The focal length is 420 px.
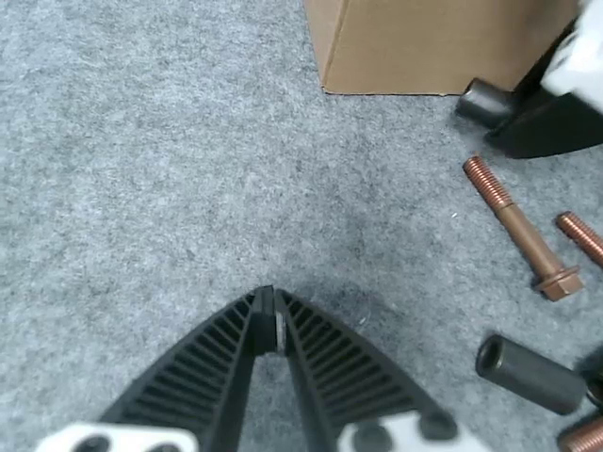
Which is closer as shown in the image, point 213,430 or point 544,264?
point 213,430

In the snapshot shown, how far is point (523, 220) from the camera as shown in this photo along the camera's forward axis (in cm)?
19.4

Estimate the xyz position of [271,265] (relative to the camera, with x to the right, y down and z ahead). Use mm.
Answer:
(-11, 16, 176)

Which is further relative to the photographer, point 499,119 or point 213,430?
point 499,119

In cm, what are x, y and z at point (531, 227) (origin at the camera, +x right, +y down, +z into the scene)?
(10.5, 0.0, 19.3)

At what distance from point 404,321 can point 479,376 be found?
0.035 metres

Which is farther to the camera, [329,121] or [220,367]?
[329,121]

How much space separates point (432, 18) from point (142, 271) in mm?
160

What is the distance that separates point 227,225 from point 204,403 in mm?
101

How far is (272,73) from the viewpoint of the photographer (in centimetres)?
22.0

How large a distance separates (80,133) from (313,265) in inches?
4.58

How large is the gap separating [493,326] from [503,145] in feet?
0.257

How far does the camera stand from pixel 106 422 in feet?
0.255

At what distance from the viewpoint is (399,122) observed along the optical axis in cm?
22.0

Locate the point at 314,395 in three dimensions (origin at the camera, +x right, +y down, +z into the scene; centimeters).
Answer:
(0.3, 3.5, 8.8)

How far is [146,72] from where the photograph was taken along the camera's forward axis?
0.679ft

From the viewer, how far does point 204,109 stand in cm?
20.3

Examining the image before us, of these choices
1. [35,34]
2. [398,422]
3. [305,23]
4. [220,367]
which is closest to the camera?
[398,422]

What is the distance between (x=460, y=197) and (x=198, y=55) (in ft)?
0.489

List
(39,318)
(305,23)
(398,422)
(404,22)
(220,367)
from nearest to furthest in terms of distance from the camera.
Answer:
1. (398,422)
2. (220,367)
3. (39,318)
4. (404,22)
5. (305,23)

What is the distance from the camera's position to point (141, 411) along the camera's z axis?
0.081 meters

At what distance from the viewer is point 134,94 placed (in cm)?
20.0

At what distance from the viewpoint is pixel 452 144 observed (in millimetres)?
220
